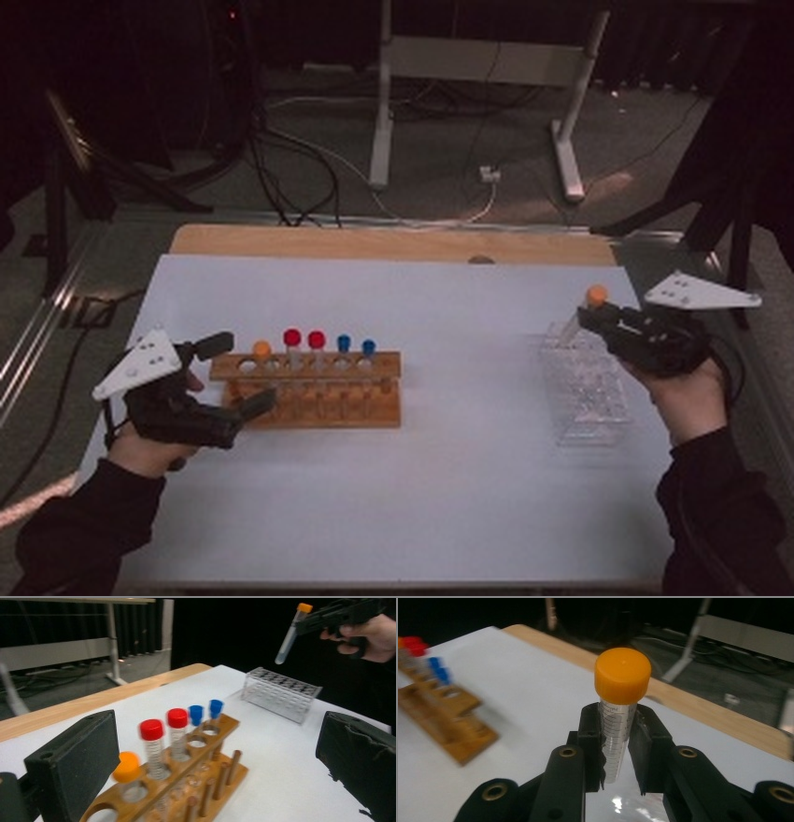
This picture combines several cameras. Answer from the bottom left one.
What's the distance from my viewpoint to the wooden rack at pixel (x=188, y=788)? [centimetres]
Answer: 26.1
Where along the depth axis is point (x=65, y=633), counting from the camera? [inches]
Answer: 69.3
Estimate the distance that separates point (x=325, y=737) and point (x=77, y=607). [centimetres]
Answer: 217.9
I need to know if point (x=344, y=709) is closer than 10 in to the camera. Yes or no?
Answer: No.
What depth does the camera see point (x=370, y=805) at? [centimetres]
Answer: 6.7
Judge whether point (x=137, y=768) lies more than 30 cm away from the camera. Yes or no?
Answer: No.
